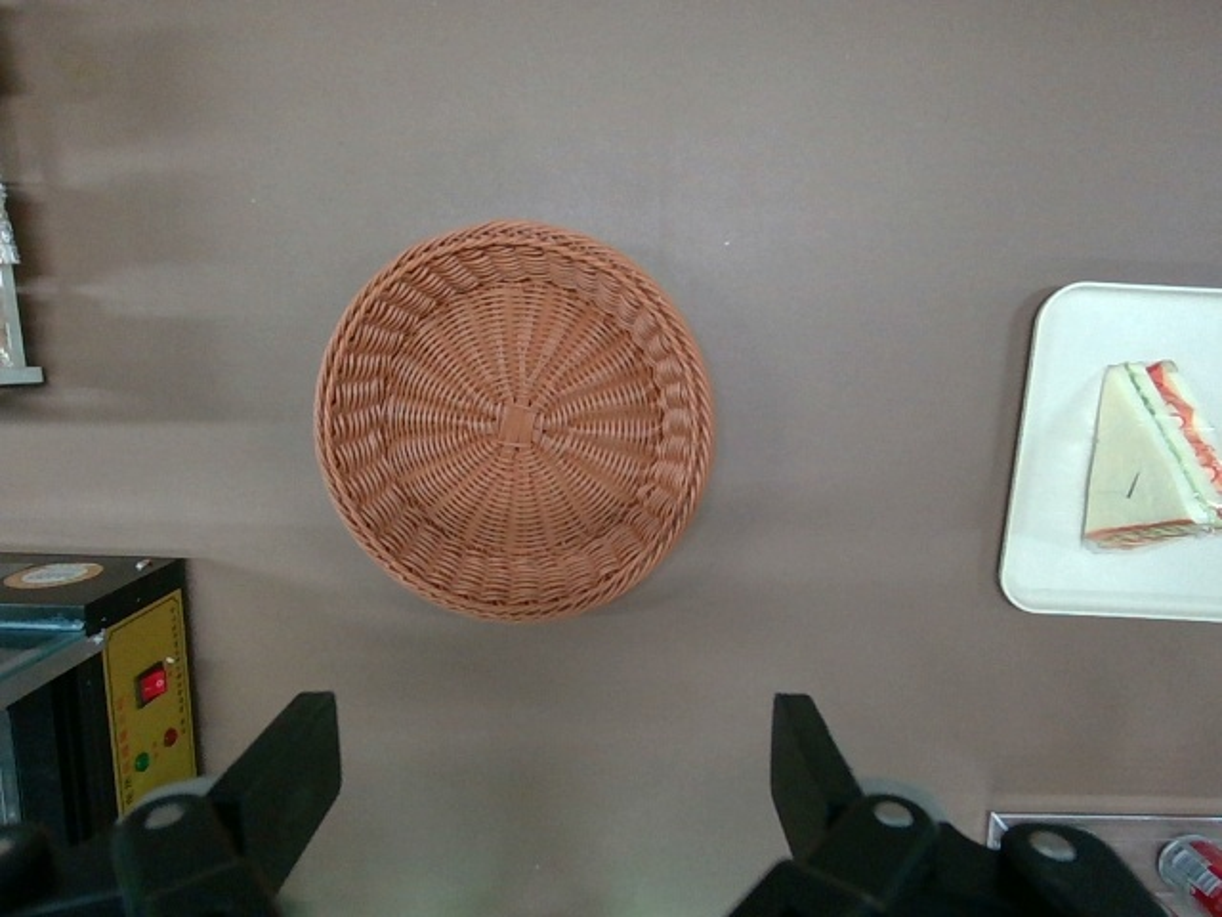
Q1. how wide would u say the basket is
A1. approximately 29.0 cm

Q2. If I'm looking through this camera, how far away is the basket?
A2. approximately 58.5 cm

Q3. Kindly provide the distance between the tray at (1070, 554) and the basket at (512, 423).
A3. approximately 46.7 cm

